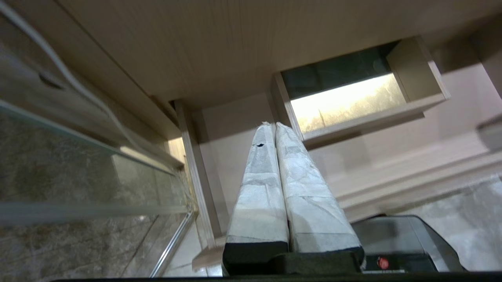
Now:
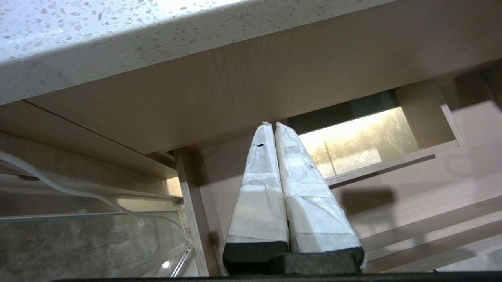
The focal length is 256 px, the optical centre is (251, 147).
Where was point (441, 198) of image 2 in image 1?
[431, 155]
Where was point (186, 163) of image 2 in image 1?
[187, 118]
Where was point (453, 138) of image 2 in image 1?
[439, 91]
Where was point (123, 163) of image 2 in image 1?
[128, 104]
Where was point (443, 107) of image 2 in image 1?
[430, 63]
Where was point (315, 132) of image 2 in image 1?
[310, 98]
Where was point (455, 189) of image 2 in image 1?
[444, 146]
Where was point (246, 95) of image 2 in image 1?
[242, 19]
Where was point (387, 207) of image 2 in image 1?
[379, 163]
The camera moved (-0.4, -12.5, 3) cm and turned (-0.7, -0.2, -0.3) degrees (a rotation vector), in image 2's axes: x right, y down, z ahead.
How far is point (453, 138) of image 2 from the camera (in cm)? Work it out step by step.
Same point in image 1: (439, 91)
Lens distortion: small
Corrected for the turn = (439, 91) rotated by (0.7, 0.2, 0.3) degrees = (441, 89)
Parallax in y = 89 - 138 = -49 px
Pixels from centre = 89 - 147 = -58 px
Depth = (focal length * move down - pixels from centre * move ahead) / parallax = (256 * (-12.5) - (-58) * 3) / (-49) = (-3200 - (-174)) / (-49) = -3026 / (-49) = 61.8 cm
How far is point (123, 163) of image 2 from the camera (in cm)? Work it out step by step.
Same point in image 1: (128, 104)
Lens distortion: small
Corrected for the turn = (128, 104) rotated by (0.7, 0.2, 0.3) degrees = (129, 100)
Parallax in y = 100 - 163 = -63 px
Pixels from centre = 100 - 147 = -47 px
Depth = (focal length * move down - pixels from centre * move ahead) / parallax = (256 * (-12.5) - (-47) * 3) / (-63) = (-3200 - (-141)) / (-63) = -3059 / (-63) = 48.6 cm
